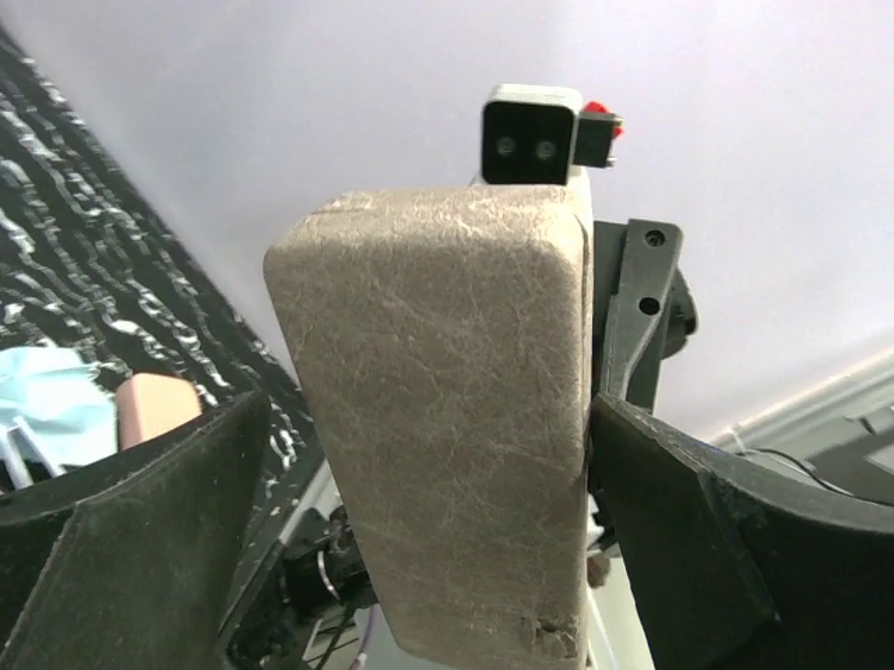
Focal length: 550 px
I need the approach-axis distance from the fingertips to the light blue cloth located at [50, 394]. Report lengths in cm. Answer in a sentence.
Depth-wise, along the approach, the light blue cloth located at [50, 394] lies in front of the fingers by 16.6 cm.
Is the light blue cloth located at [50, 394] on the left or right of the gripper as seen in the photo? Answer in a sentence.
Aligning the TCP with the light blue cloth located at [50, 394] requires a shift to the left.
